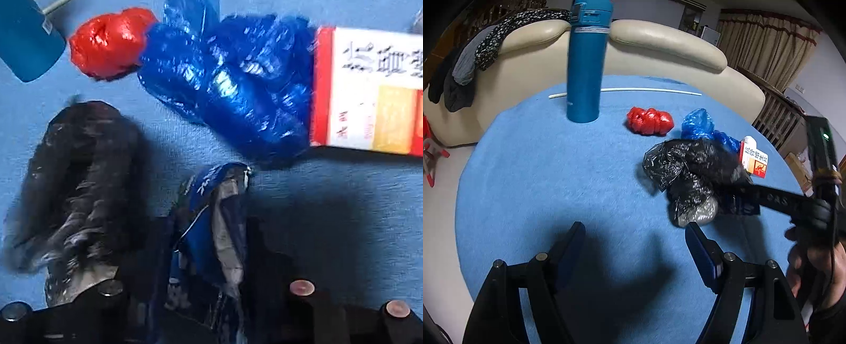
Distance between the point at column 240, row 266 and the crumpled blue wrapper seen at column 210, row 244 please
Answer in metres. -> It's about 0.014 m.
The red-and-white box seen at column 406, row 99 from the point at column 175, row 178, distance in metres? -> It's about 0.123 m.
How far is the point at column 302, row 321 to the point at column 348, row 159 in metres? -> The distance is about 0.103 m.
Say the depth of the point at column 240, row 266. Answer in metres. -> Around 0.097 m.
